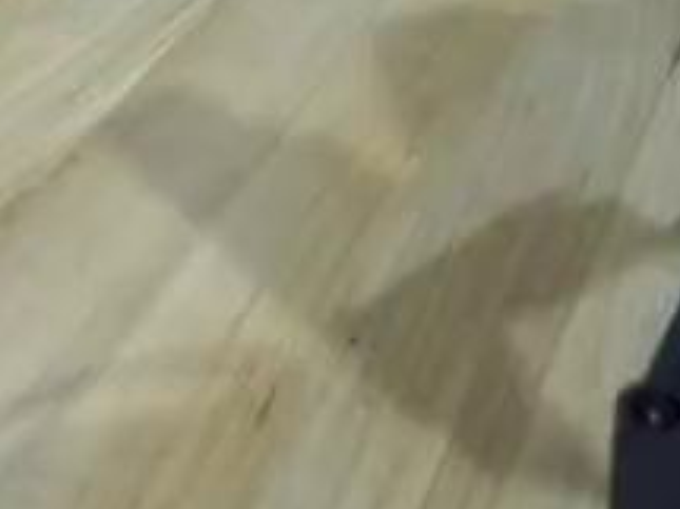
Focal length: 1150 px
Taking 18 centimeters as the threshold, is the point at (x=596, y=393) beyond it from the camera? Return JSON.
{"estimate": true}
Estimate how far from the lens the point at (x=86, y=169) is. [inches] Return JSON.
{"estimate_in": 12.3}
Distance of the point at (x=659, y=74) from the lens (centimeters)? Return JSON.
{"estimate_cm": 33.4}
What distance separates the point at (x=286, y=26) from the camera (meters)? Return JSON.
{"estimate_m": 0.355}
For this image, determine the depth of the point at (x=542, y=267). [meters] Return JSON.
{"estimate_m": 0.281}
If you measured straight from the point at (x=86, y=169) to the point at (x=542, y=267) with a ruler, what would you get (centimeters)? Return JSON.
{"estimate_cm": 11.8}
